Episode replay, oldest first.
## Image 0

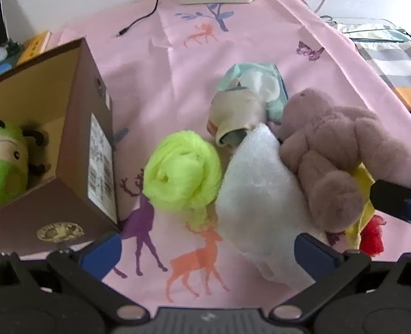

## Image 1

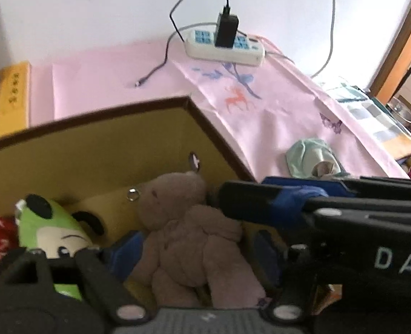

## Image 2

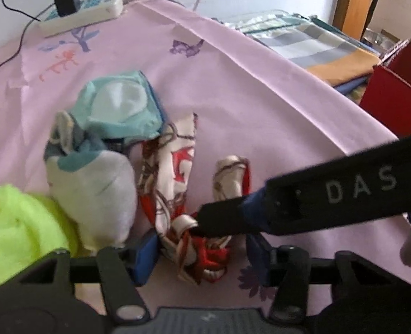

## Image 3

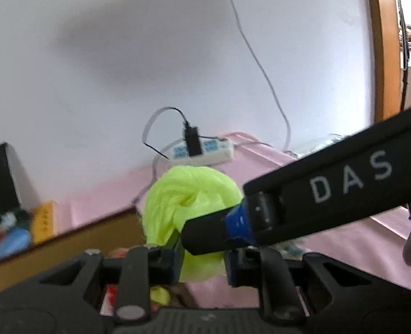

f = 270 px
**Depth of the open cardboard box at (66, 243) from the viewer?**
12.8 inches

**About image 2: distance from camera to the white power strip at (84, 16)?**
15.4 inches

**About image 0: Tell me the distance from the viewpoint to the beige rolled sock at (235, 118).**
9.1 inches

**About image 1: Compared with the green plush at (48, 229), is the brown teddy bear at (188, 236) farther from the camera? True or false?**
true

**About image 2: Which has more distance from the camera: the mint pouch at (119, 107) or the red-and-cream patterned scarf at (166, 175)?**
the mint pouch

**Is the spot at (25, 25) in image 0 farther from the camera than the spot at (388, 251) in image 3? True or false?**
true

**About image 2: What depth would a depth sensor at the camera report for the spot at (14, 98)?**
10.7 inches

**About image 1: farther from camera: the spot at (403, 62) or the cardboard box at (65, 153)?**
the spot at (403, 62)

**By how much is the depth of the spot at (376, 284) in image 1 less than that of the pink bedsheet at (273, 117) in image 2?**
7.0 inches

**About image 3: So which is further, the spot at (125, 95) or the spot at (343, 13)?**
the spot at (343, 13)

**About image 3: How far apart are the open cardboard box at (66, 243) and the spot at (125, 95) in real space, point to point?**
17.0 inches

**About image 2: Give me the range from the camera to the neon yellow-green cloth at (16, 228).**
4.3 inches

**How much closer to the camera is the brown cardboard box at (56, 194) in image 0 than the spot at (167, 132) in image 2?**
1.3 inches

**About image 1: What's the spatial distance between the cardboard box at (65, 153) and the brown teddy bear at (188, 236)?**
5.0 inches

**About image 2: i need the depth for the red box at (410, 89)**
10.8 inches

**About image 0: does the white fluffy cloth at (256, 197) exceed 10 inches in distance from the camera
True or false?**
false

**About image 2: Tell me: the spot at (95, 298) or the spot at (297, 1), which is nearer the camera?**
the spot at (95, 298)

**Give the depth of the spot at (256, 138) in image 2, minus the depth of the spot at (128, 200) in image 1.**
-2.3 inches

